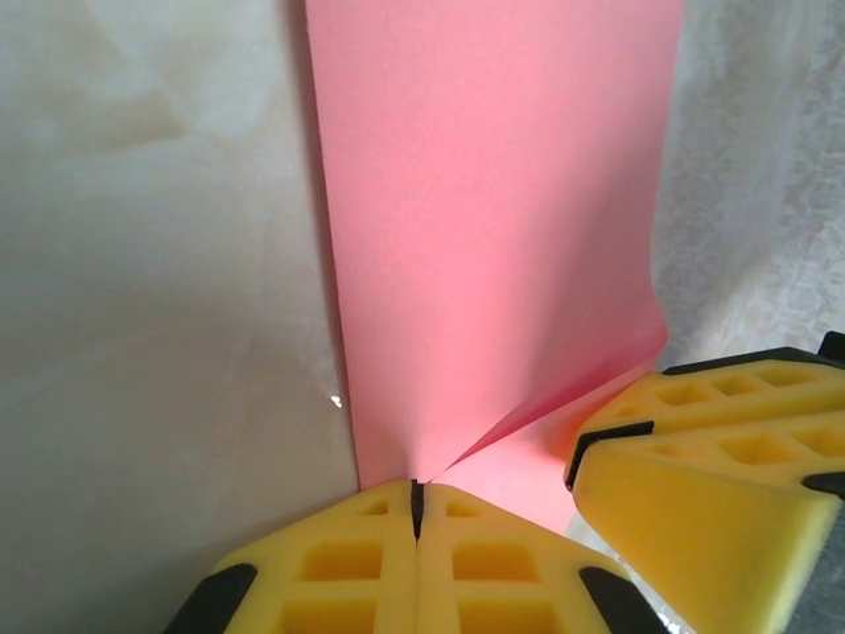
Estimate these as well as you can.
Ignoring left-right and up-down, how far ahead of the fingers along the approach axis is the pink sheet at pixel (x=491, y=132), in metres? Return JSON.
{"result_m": 0.023}
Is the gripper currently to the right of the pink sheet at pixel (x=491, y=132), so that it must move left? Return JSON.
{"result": false}
